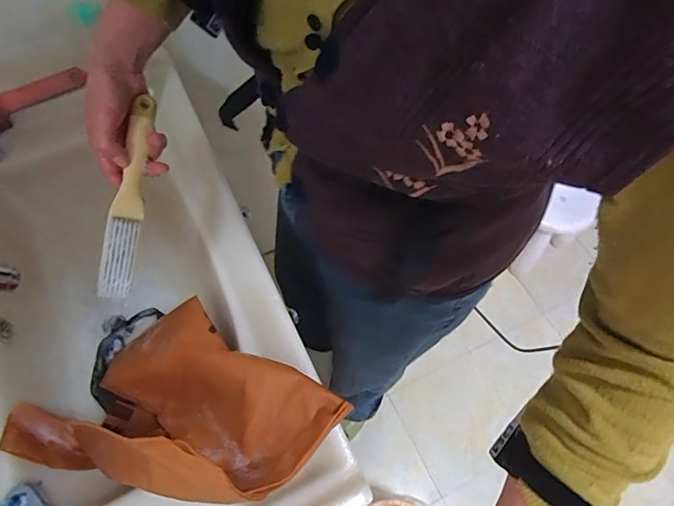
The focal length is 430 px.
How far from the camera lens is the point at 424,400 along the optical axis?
1332mm

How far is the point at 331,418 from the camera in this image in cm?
42.1

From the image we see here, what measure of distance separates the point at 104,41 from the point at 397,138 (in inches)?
15.17

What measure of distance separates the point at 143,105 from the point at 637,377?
534 millimetres

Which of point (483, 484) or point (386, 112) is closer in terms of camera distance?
point (386, 112)

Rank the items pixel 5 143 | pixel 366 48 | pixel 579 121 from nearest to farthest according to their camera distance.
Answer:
1. pixel 579 121
2. pixel 366 48
3. pixel 5 143

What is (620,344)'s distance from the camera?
295 millimetres

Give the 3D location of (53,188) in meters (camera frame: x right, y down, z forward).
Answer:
(-0.502, -0.115, 0.762)

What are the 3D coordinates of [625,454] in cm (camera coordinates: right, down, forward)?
(19.9, 13.9, 29.7)

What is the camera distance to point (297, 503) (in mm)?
437

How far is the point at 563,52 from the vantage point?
0.178 metres

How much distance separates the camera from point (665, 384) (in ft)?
0.906

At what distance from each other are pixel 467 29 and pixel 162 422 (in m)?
0.512

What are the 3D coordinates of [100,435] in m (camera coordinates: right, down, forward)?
(-0.222, 0.172, 0.404)

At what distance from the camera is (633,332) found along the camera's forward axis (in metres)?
0.282

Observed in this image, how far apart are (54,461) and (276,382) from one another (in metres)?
0.286

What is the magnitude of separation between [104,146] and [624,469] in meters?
0.558

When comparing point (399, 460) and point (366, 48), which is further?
point (399, 460)

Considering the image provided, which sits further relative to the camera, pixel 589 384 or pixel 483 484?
pixel 483 484

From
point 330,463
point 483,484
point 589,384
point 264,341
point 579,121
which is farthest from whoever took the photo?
point 483,484

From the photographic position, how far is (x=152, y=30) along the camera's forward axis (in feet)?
1.552

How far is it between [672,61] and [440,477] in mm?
1305

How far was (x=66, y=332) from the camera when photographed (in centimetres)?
65.1
